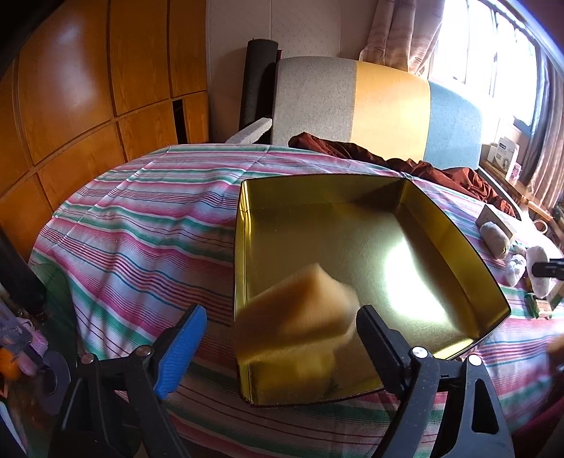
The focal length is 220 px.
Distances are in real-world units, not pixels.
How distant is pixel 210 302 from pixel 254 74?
1143 mm

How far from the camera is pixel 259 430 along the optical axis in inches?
4.72

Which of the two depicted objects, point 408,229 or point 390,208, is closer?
point 408,229

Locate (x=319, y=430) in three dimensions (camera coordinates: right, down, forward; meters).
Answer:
(0.030, 0.141, 0.119)

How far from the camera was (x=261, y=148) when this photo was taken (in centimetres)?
51.5

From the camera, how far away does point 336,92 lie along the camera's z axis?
0.775 metres

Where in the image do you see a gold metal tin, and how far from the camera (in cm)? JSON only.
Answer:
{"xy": [353, 226], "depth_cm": 29.4}

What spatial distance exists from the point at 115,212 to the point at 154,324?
27.6 centimetres

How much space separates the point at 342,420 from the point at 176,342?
140 mm

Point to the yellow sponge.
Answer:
(300, 317)

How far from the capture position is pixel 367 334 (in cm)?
9.3

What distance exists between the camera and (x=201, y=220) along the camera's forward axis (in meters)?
0.306

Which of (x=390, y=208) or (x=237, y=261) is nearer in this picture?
(x=237, y=261)

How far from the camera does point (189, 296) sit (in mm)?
210

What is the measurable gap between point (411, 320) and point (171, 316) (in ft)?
0.808

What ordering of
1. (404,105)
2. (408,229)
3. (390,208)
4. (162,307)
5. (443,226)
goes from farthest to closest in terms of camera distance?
(404,105), (390,208), (408,229), (443,226), (162,307)

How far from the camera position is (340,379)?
5.91 inches

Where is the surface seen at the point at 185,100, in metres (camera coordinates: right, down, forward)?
(-0.498, -0.764, 0.862)

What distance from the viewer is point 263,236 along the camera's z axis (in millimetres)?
276
